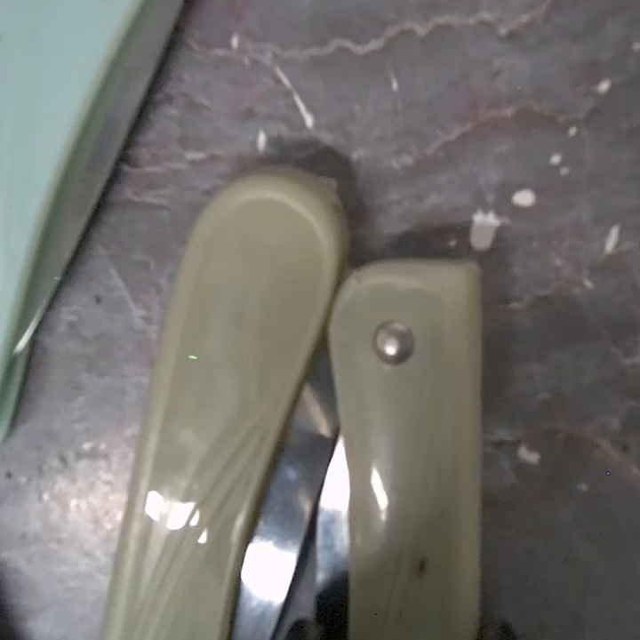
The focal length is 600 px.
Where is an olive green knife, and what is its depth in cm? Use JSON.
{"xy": [410, 474], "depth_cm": 8.0}
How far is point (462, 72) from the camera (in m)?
0.086
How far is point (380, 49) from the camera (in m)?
0.087
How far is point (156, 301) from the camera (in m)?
0.092
